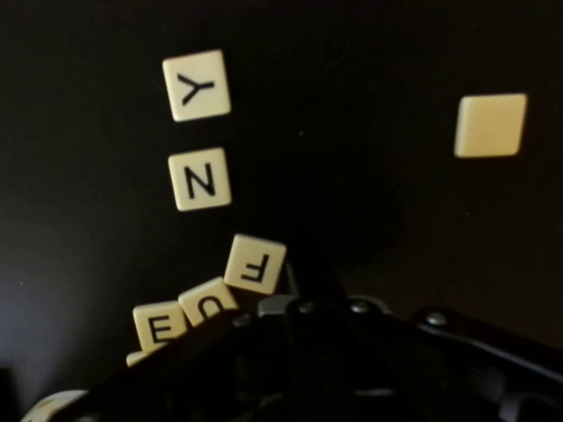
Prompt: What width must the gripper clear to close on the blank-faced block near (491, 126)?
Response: about 2.1 centimetres

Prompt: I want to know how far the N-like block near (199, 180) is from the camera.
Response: about 16.0 centimetres

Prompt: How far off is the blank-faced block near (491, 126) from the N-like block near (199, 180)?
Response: about 9.6 centimetres

